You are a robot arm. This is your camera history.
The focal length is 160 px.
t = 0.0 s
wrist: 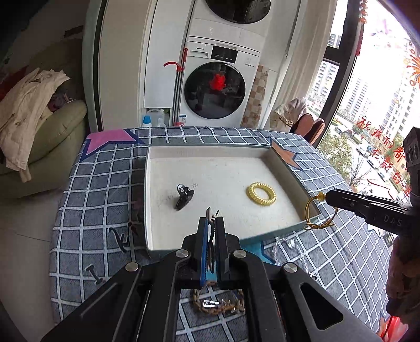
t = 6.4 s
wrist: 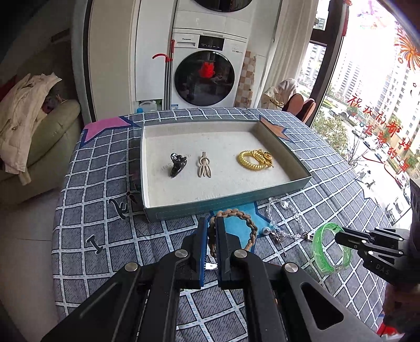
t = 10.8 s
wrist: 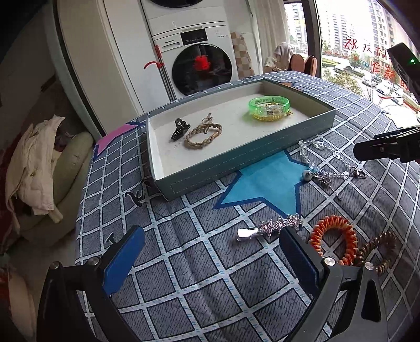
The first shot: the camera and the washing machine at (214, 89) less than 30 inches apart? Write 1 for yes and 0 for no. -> 0
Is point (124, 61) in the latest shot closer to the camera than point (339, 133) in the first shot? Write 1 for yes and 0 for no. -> 1
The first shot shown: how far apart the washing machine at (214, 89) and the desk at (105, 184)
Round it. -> 45 inches
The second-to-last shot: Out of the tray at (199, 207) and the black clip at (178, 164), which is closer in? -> the tray
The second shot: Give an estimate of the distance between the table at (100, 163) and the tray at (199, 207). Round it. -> 9 inches
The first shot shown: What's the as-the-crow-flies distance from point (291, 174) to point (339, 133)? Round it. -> 186 inches
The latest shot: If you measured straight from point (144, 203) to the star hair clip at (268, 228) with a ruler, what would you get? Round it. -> 6 inches
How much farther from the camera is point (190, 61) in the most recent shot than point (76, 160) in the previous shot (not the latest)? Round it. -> 29 inches
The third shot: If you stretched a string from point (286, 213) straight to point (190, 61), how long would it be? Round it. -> 50 inches
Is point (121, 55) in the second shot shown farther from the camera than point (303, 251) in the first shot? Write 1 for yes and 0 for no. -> 1
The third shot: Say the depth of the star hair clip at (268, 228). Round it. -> 5 inches
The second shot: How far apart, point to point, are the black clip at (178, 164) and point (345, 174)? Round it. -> 18 inches
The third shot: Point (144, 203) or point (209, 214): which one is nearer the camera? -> point (209, 214)
